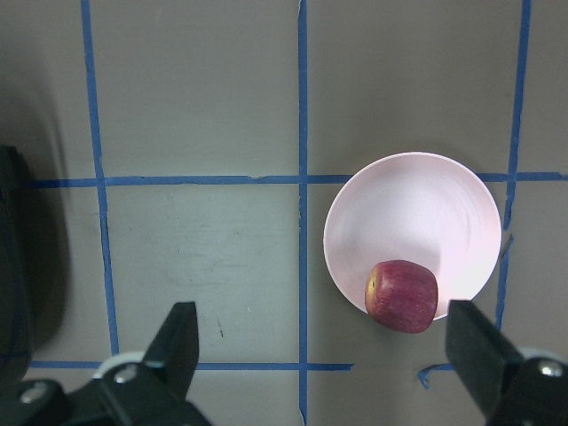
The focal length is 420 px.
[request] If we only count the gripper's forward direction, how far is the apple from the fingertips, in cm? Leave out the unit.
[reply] 25.1
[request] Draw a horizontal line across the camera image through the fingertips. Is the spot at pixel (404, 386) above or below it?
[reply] below
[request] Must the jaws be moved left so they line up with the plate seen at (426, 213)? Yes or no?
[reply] no
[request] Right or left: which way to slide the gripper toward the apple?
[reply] right
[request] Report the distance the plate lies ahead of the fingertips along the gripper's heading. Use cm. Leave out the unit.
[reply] 32.5
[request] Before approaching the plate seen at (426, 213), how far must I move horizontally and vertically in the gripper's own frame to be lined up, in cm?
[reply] 13.7 to the right and 3.0 down
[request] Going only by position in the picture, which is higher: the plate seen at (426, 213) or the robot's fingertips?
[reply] the plate seen at (426, 213)
